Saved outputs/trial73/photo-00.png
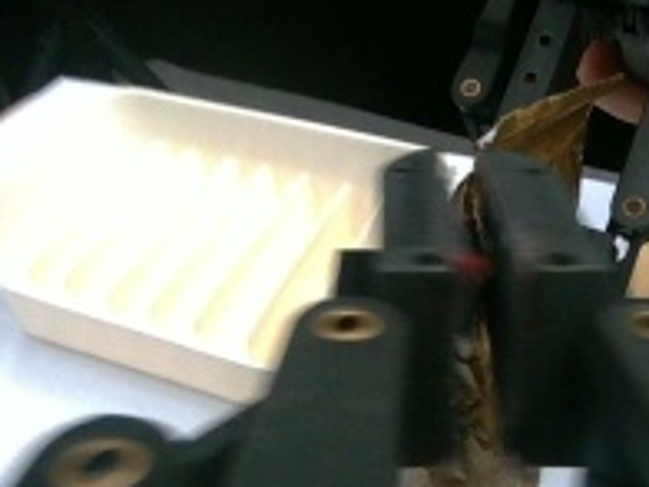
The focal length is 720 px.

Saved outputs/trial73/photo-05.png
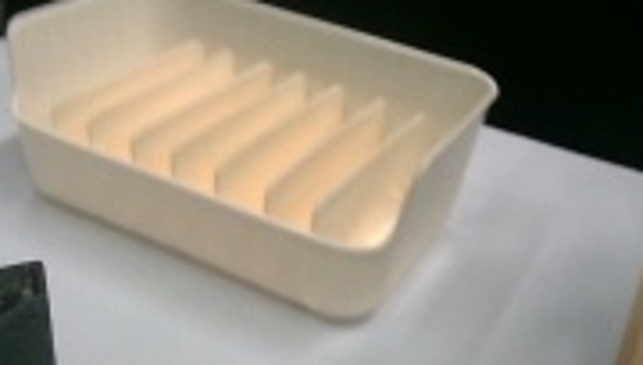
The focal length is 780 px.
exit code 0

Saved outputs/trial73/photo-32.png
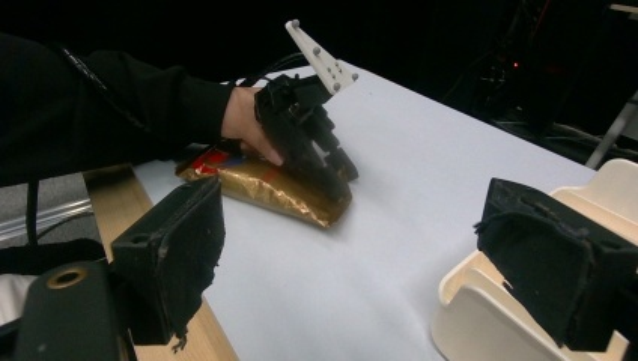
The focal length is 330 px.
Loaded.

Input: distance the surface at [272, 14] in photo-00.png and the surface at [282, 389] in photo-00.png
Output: Around 134.8 cm
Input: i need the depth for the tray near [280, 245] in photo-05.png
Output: Around 35.8 cm
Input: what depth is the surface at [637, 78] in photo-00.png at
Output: Around 18.9 cm
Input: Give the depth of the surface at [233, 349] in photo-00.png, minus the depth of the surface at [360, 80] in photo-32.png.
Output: -31.8 cm
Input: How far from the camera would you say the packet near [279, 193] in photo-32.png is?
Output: Around 32.9 cm
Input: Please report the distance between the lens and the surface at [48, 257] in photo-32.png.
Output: Around 40.2 cm
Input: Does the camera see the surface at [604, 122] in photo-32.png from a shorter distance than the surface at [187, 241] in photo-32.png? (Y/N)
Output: N
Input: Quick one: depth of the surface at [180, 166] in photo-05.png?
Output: Around 38.0 cm
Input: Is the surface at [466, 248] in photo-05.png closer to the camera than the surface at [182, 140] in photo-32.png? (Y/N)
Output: N
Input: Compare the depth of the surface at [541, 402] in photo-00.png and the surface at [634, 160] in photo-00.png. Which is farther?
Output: The surface at [634, 160] in photo-00.png
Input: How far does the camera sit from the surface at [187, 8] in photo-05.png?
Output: Around 49.5 cm
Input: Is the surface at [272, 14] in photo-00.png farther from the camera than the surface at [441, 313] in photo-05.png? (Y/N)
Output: Y
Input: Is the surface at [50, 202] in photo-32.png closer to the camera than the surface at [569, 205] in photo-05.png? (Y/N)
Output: N
